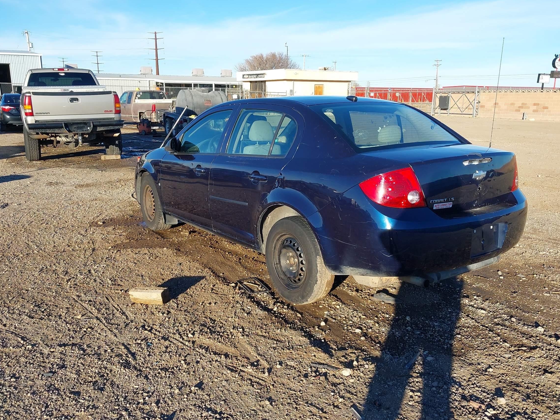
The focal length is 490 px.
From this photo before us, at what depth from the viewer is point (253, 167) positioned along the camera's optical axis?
4291mm

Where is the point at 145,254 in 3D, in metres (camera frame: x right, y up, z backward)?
(-1.51, -0.49, -5.42)

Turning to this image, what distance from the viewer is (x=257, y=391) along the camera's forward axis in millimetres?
2974

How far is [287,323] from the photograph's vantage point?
12.5 feet

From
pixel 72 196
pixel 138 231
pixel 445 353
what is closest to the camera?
pixel 445 353

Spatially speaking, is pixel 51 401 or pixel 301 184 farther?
pixel 301 184

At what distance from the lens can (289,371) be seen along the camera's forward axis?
3.17 meters

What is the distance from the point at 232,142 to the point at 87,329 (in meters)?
2.14

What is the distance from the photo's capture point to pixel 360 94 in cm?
4704

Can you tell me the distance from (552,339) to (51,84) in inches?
499

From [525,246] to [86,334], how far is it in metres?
4.77

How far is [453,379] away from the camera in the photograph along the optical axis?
3.07 m

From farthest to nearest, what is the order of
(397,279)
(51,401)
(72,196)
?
(72,196) > (397,279) > (51,401)

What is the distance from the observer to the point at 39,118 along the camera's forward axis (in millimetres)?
11076

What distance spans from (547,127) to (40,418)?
30054 millimetres

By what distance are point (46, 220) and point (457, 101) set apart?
43485 millimetres

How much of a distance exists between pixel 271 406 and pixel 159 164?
12.1ft

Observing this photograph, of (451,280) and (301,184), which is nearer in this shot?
(301,184)

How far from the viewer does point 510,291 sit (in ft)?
14.5

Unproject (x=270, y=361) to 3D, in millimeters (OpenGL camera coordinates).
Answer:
(-67, -1032, -3294)

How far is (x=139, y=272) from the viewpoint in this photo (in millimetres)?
4878

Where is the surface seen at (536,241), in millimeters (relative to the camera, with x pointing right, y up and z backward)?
(3072, -379, -5829)

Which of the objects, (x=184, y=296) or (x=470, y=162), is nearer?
(x=470, y=162)
